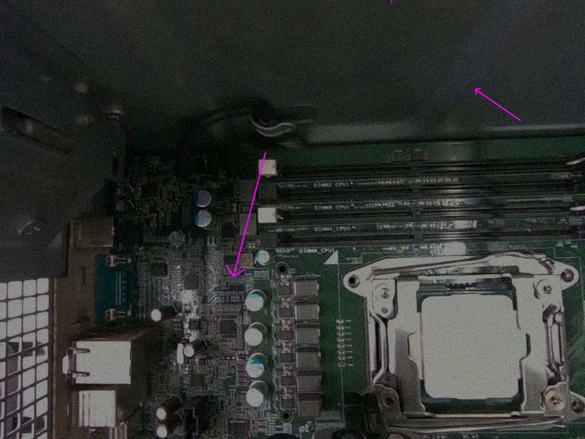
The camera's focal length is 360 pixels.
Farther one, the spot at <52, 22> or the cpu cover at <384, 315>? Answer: the cpu cover at <384, 315>
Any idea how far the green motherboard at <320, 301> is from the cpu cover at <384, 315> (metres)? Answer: 0.029 metres
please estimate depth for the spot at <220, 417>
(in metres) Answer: 0.164 metres
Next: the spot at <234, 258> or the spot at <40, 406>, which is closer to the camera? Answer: the spot at <40, 406>
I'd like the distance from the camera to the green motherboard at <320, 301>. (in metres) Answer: 0.164 metres
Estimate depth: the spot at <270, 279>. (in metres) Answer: 0.166 metres
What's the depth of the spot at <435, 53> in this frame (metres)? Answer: 0.101 metres
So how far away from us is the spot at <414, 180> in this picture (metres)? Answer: 0.165 metres
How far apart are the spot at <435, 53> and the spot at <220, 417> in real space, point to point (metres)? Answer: 0.167 metres
